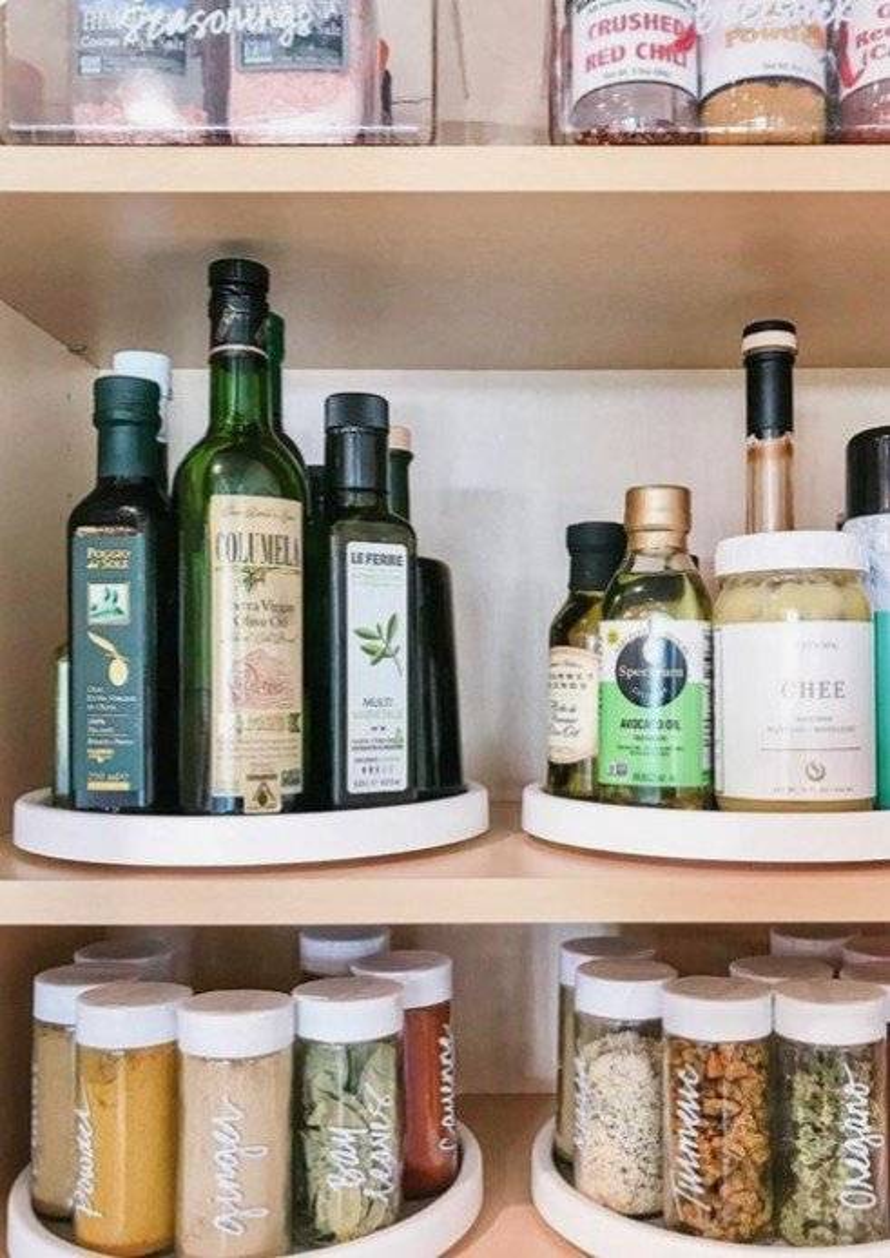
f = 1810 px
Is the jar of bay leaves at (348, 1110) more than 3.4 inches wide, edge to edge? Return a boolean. false
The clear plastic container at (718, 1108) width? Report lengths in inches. 1.8 inches
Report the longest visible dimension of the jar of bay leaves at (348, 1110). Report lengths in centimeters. 11.9 centimeters
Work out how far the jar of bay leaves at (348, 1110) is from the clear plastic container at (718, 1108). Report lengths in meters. 0.166 meters
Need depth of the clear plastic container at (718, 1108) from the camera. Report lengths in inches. 32.0 inches
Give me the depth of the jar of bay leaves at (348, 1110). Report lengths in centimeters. 81.8 centimeters
